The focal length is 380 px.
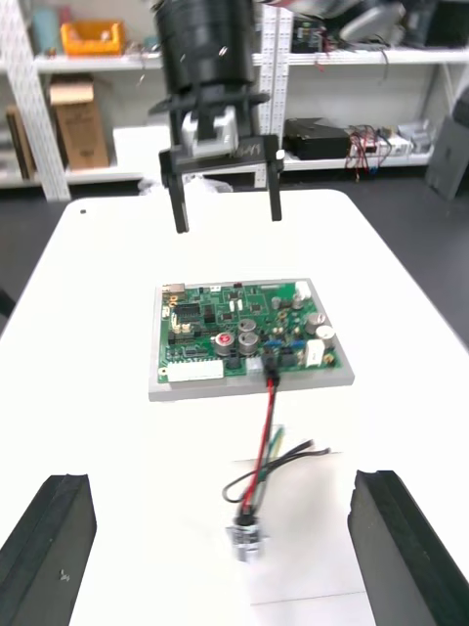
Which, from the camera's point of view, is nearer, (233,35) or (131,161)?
(233,35)

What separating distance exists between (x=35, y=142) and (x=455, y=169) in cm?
286.1

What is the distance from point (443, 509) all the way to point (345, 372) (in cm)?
19.8

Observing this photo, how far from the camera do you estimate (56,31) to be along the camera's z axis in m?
2.230

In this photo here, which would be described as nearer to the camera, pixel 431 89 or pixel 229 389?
pixel 229 389

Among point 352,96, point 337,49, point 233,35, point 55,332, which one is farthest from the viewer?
point 352,96

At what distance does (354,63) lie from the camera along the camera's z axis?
2.429 metres

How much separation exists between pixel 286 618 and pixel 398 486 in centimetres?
32.7

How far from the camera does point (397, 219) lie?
2545mm

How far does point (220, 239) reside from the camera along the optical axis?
0.850 meters

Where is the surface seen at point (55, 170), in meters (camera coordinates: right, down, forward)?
(-1.179, -0.944, 2.550)

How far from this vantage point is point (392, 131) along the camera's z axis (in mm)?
2959

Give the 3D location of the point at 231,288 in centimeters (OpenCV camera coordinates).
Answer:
(0.0, -2.9, 47.7)

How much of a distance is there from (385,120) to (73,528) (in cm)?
356.8

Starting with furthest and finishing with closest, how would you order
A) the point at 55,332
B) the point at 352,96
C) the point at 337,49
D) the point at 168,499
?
the point at 352,96 > the point at 337,49 > the point at 55,332 > the point at 168,499

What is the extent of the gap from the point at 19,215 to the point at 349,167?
240.1 centimetres

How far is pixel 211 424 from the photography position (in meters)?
0.401

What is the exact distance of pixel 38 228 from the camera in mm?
2341

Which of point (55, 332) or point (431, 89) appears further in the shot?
point (431, 89)

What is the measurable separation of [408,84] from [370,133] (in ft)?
1.509

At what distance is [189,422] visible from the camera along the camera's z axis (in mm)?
395

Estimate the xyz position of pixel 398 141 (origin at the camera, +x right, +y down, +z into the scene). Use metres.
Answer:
(1.263, -1.290, 2.880)

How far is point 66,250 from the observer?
0.811m
